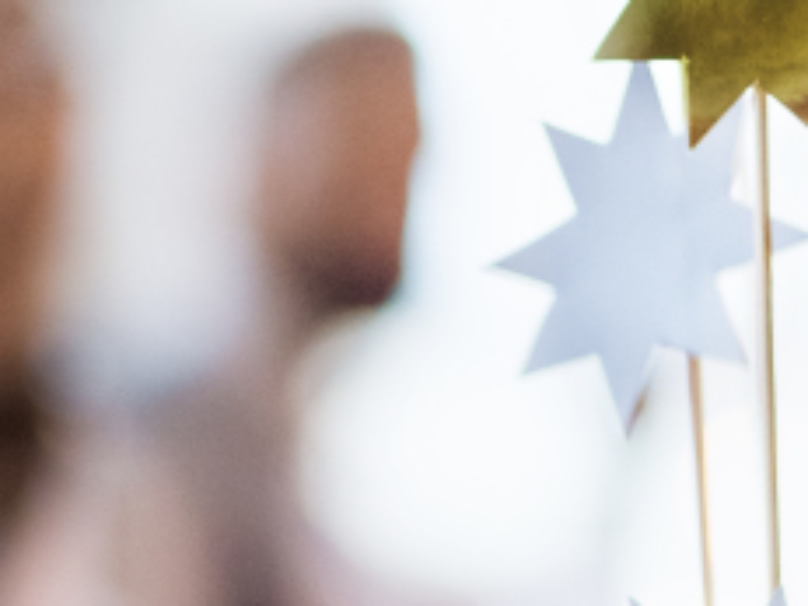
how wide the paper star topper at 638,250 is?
about 4.8 centimetres
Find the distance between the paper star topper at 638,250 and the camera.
about 69.4 centimetres
